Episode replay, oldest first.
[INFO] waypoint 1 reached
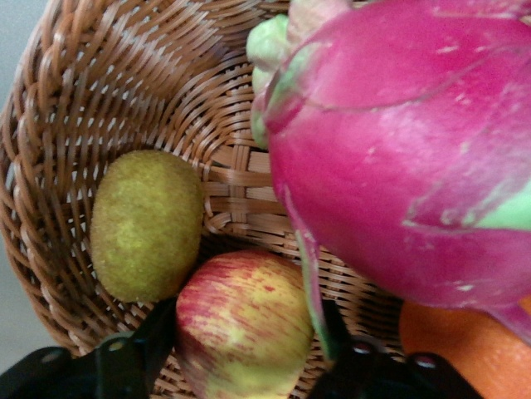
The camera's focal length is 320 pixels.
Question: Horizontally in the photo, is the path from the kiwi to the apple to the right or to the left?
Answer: Right.

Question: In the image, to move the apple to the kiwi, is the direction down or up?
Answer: Up.

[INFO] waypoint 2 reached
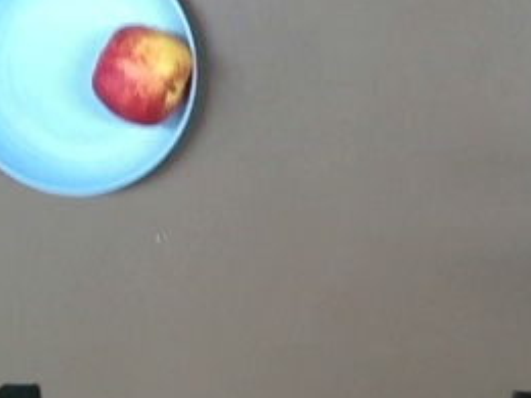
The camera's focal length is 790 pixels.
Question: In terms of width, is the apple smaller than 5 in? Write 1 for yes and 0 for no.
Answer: 1

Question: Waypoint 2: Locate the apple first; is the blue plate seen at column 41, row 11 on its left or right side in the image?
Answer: Left.

